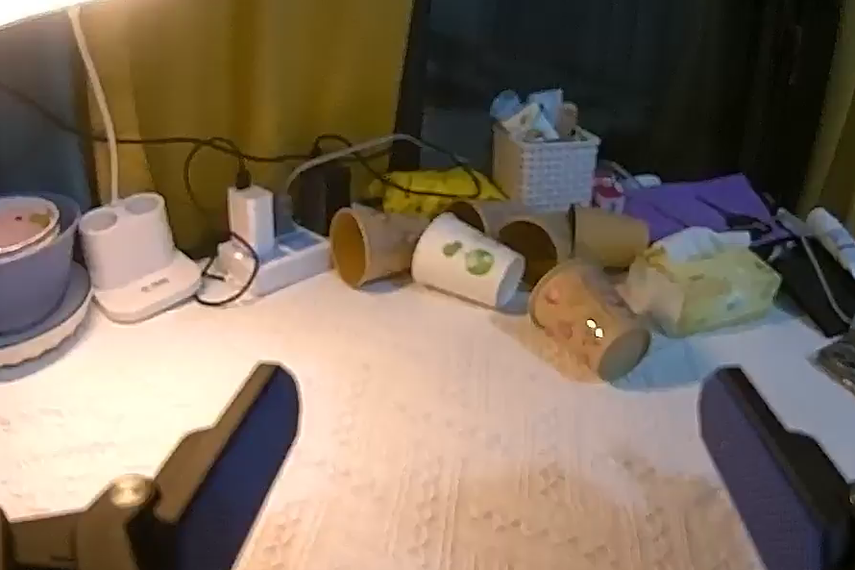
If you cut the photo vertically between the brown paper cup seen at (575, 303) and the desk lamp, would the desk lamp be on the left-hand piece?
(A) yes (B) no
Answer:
A
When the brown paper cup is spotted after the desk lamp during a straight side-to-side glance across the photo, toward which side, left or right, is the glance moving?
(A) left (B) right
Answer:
B
